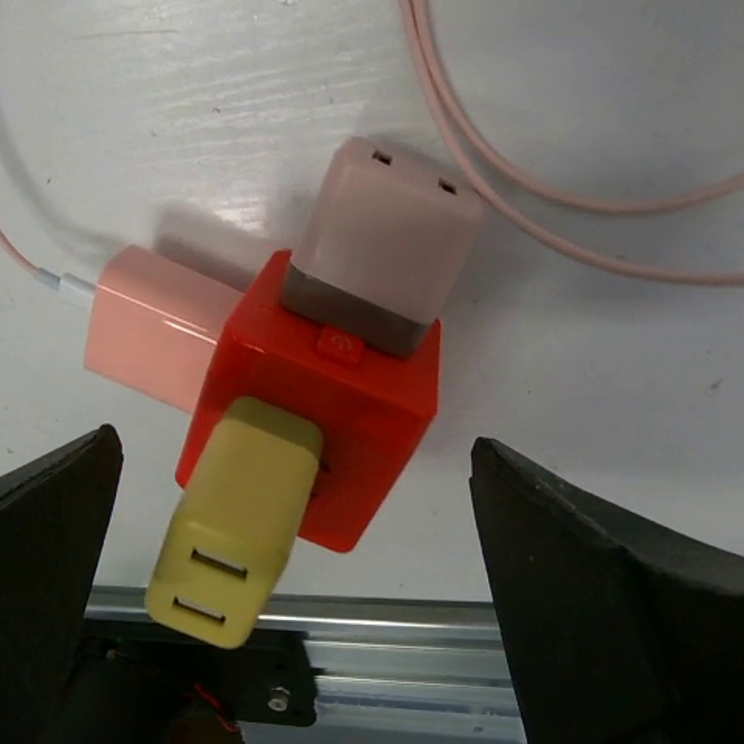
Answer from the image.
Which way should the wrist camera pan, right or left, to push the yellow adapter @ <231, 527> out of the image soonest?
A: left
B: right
B
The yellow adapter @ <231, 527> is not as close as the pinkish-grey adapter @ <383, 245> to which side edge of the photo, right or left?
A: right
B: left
A
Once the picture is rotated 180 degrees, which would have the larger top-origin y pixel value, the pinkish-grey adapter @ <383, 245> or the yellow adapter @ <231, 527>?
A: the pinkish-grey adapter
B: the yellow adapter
A
